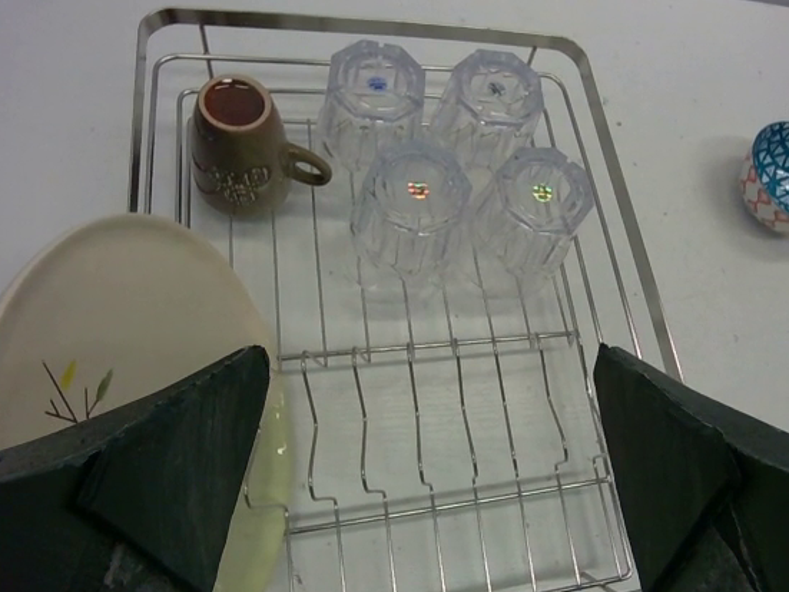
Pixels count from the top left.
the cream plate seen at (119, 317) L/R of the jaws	left
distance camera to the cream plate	0.237 m
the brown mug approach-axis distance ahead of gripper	0.206 m
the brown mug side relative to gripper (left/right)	left
